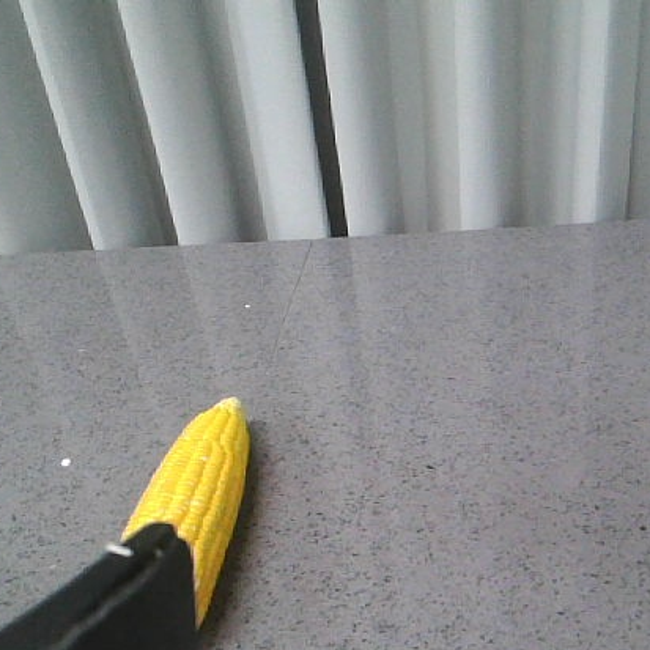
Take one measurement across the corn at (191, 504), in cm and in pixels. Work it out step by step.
Actual size ≈ 4.8 cm
Edge pixels: (145, 489), (237, 519)
Apparent size = √((237 − 145)² + (519 − 489)²) = 97 px
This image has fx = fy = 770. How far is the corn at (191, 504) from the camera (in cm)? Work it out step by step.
Depth = focal length × actual size / apparent size = 770 × 4.8 / 97 = 38.1 cm
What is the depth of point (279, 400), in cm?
53.8
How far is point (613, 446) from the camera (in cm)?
47.2
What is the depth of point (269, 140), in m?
0.734
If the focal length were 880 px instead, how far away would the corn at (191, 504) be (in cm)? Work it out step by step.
Depth = focal length × actual size / apparent size = 880 × 4.8 / 97 = 43.5 cm
